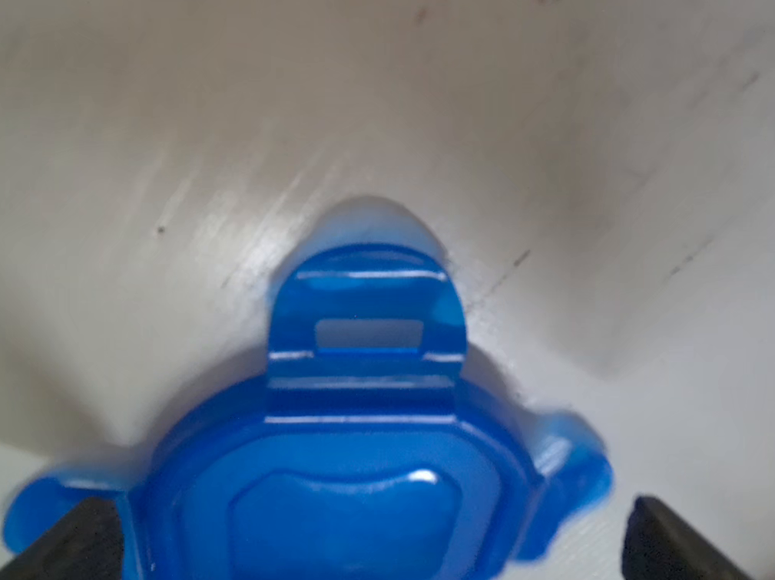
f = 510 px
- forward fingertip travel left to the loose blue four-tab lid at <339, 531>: 6 mm
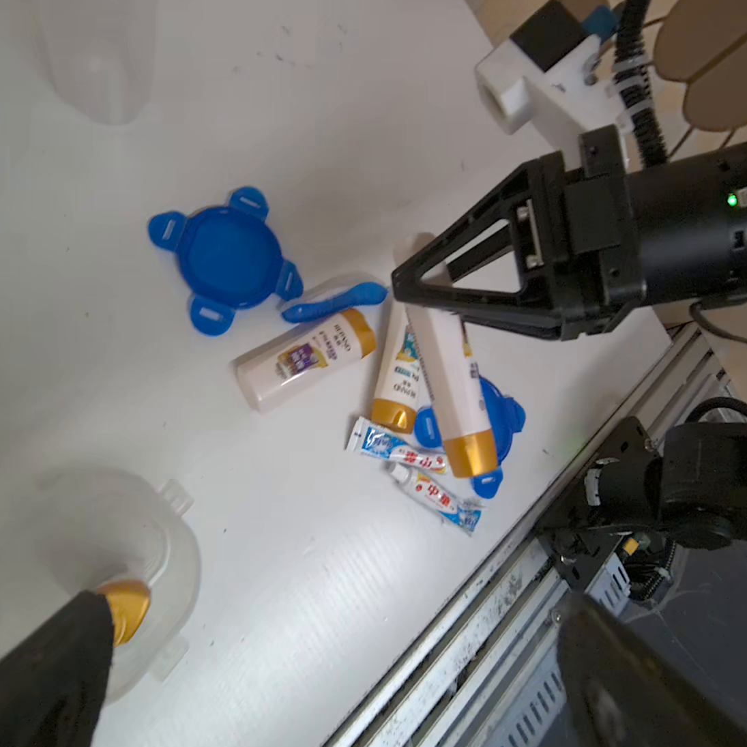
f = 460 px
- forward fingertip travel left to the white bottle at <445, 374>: 158 mm
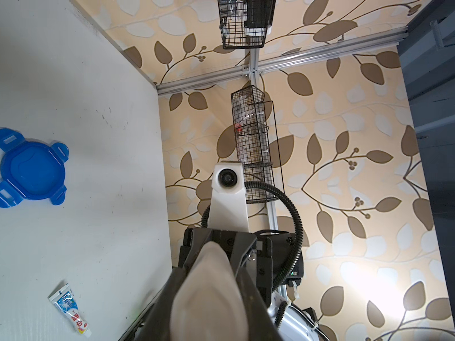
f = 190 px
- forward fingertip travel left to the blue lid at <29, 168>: 195 mm
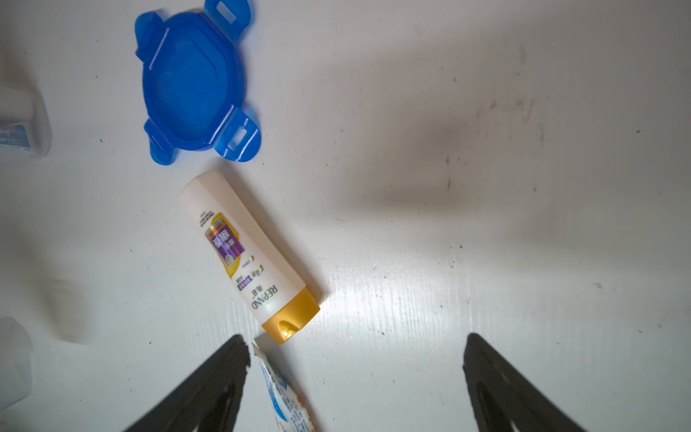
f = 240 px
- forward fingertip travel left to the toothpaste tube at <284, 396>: 44 mm
